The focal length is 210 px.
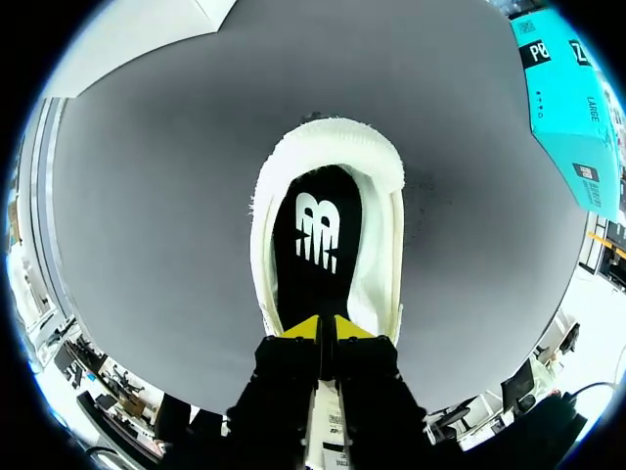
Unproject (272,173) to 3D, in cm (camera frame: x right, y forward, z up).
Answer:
(-2.3, 8.0, 2.8)

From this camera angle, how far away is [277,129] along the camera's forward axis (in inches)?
5.80

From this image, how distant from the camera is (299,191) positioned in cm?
12.6

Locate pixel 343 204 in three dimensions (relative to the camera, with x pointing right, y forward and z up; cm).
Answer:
(1.0, 12.9, 2.3)

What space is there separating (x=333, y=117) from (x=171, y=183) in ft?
0.531

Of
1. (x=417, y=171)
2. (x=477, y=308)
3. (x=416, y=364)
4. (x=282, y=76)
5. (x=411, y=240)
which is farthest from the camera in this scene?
(x=416, y=364)

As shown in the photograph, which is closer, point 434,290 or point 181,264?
point 181,264

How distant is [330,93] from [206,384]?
459 millimetres

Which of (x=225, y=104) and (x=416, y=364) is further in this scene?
(x=416, y=364)

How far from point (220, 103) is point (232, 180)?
0.245 feet

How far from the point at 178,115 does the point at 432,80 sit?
0.248 m

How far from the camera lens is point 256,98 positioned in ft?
0.444

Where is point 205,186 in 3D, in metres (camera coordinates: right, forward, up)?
(-0.109, 0.157, 0.049)

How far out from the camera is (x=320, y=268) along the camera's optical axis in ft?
0.470

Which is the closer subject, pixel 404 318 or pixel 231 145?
pixel 231 145

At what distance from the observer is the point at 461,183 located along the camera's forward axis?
0.173 metres

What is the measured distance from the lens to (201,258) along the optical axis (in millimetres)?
179

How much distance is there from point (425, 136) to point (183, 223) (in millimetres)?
245

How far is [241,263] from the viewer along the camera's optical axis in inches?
7.25

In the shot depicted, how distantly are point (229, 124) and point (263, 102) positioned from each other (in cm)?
3.5

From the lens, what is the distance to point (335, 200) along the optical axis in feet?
0.420

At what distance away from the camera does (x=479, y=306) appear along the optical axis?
0.778 ft

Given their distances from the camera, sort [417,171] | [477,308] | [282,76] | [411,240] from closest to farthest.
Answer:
[282,76] → [417,171] → [411,240] → [477,308]
